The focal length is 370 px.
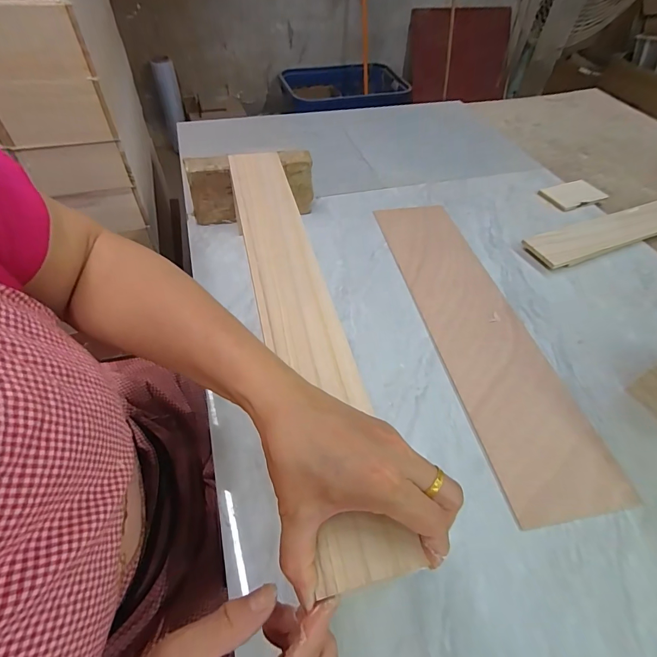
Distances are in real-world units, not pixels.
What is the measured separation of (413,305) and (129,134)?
0.881m

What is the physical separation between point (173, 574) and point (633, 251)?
2.833 ft

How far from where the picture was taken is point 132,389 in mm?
488

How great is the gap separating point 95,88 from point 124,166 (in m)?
0.106

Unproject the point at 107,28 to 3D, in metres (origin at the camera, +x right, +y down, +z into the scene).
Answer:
(-0.479, -0.653, 0.806)

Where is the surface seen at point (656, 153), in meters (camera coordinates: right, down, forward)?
(0.790, -0.423, 0.894)

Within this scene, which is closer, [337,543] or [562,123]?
[337,543]

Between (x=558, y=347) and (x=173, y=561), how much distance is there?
1.799ft

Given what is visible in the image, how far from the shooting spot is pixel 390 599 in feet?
1.069

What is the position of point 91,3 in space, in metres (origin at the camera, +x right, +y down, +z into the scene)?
(-0.464, -0.635, 0.725)

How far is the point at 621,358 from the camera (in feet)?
1.676

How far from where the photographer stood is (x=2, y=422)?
15.9 cm

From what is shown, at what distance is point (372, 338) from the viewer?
517 mm

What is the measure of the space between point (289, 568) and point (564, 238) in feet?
2.242

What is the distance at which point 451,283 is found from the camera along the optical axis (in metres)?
0.589

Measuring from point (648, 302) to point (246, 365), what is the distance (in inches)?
25.78

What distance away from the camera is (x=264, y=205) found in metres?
0.485

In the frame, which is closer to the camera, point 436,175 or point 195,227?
point 195,227

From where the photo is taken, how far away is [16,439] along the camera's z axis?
0.538 ft

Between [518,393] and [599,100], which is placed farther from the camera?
[599,100]

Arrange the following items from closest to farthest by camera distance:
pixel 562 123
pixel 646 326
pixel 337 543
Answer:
pixel 337 543 → pixel 646 326 → pixel 562 123

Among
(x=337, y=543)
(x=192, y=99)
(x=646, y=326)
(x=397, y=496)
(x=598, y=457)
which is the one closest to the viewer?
(x=397, y=496)

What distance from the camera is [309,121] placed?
0.949 m
